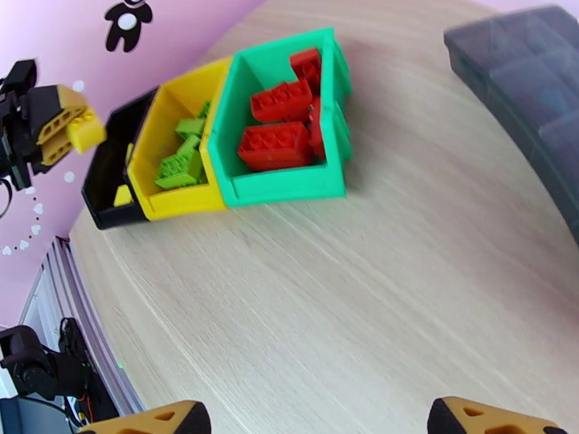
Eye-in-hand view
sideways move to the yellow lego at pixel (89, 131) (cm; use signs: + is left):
21.6
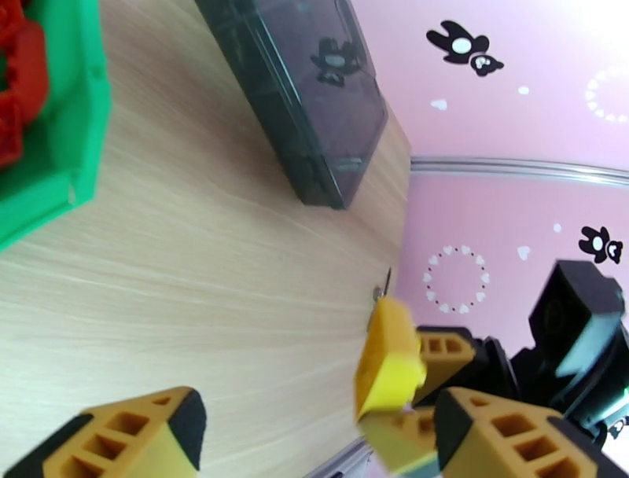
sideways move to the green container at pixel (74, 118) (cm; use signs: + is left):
11.6
